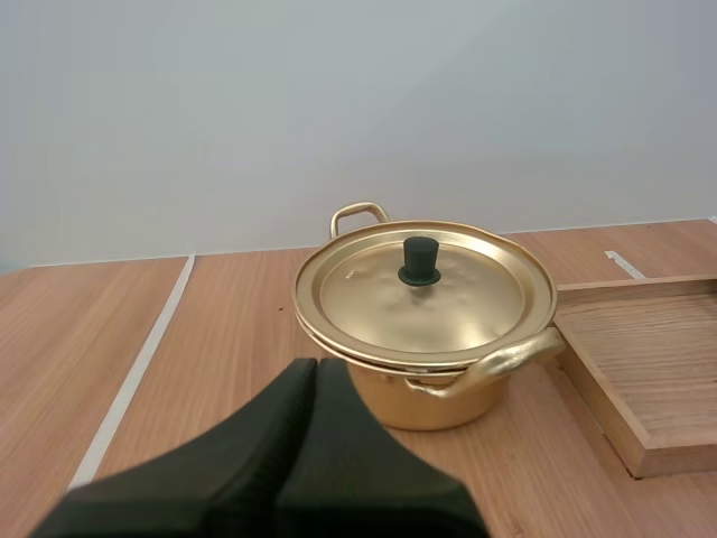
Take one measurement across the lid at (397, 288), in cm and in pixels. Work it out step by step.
Real size ≈ 16.4 cm
Edge pixels: (301, 267), (548, 323)
Size in the image = √((548 − 301)² + (323 − 267)²) = 253 px
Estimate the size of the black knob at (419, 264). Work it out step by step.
Real size ≈ 3.1 cm
Edge pixels: (419, 237), (419, 286)
Size in the image = 286 − 237 = 49 px
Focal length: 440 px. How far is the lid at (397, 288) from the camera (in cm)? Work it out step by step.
Distance = focal length × real size / size in the image = 440 × 16.4 / 253 = 28.5 cm
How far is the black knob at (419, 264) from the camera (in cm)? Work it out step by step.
Distance = focal length × real size / size in the image = 440 × 3.1 / 49 = 27.8 cm
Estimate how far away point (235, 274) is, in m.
0.452
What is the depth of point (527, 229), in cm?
50.8
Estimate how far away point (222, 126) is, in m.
0.420
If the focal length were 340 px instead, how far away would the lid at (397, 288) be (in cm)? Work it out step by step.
Distance = focal length × real size / size in the image = 340 × 16.4 / 253 = 22.0 cm
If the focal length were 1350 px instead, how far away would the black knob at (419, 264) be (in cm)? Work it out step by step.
Distance = focal length × real size / size in the image = 1350 × 3.1 / 49 = 85.4 cm
